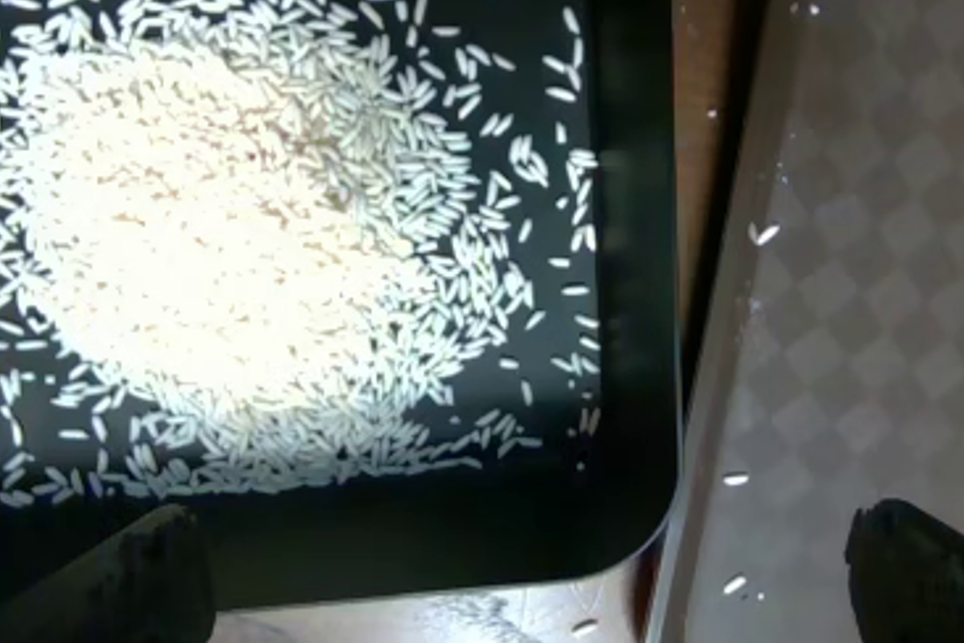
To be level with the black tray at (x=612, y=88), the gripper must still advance 0.126 meters.
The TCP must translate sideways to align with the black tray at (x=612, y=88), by 0.021 meters to the right.
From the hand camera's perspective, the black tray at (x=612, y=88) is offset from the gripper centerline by 0.017 meters up.
